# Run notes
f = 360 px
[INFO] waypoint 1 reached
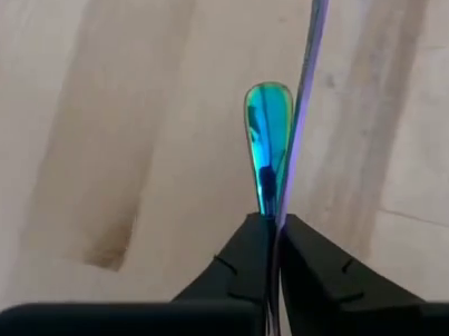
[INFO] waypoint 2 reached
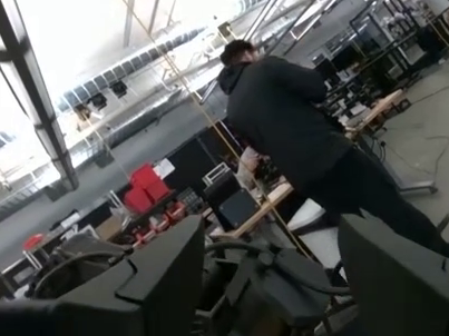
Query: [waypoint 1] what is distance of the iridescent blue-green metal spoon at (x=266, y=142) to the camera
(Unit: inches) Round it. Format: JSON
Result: {"value_in": 5}
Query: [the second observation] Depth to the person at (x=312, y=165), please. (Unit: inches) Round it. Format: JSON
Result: {"value_in": 61}
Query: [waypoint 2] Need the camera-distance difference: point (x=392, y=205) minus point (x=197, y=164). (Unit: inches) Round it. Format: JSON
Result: {"value_in": -136}
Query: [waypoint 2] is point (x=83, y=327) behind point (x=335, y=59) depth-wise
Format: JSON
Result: {"value": false}
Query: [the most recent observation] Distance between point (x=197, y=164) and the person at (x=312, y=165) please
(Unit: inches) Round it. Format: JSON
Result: {"value_in": 139}
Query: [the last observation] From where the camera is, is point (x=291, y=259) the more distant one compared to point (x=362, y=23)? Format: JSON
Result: {"value": false}
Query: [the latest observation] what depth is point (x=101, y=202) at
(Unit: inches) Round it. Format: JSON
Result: {"value_in": 185}
